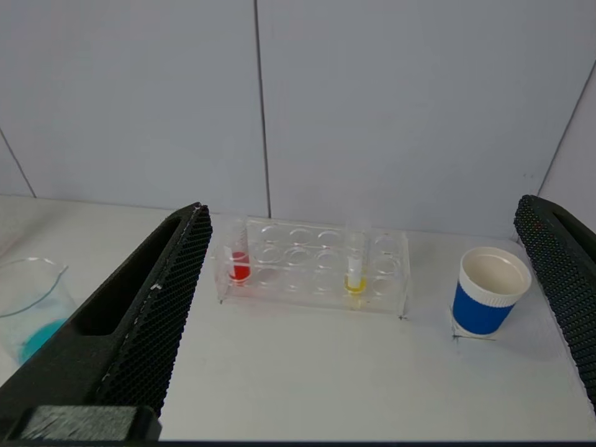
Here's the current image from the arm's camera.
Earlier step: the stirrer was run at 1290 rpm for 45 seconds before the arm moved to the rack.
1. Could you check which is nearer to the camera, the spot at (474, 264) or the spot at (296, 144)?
The spot at (474, 264)
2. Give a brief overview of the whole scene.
A black two-fingered gripper reaches over a white work surface with pale panels behind it. Between the fingers are a clear rack holding two tubes, one with red and one with yellow at the bottom, and a white cup with a blue band. A clear beaker with some teal liquid is partly visible at the left edge.
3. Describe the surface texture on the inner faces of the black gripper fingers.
Fine, bumpy grid texture
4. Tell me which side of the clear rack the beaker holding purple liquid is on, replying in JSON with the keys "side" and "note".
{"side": "left", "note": "The liquid in the beaker is teal, not purple."}
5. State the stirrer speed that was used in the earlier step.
1290 rpm
